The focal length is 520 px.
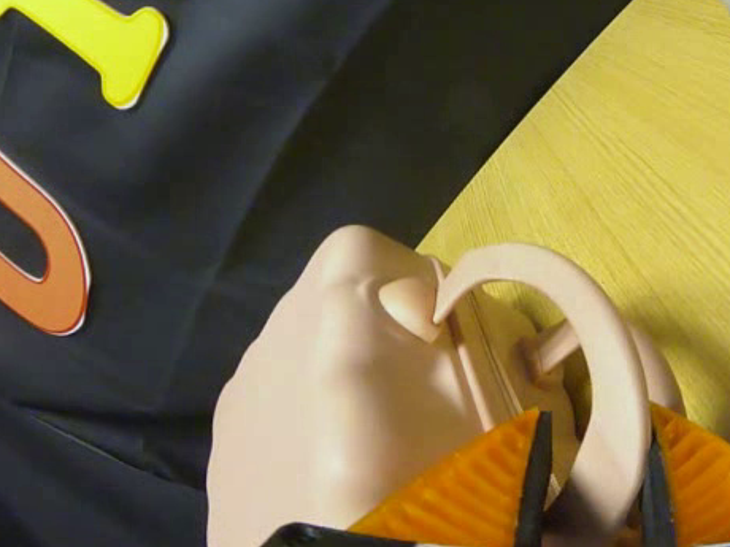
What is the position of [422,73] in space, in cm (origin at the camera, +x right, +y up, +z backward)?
(4.1, 20.0, -42.4)

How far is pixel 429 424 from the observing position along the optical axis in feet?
0.504

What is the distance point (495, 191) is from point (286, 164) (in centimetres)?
20.7

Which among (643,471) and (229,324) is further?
(229,324)

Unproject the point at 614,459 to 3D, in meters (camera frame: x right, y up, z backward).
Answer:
(0.051, -0.050, -0.099)

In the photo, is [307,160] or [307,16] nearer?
[307,16]

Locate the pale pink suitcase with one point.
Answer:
[332, 417]

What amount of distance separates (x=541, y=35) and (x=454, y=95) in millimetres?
104

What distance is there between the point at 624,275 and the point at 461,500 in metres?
0.202

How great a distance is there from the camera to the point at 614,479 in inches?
3.81

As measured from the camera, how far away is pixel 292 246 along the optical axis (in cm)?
55.1

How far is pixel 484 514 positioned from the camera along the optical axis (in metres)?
0.091

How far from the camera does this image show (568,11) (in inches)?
14.86

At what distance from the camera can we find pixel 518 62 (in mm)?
413

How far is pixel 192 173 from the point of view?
0.505 m

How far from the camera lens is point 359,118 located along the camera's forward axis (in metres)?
0.454

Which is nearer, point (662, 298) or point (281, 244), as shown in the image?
point (662, 298)

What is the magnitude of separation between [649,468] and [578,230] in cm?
24.0
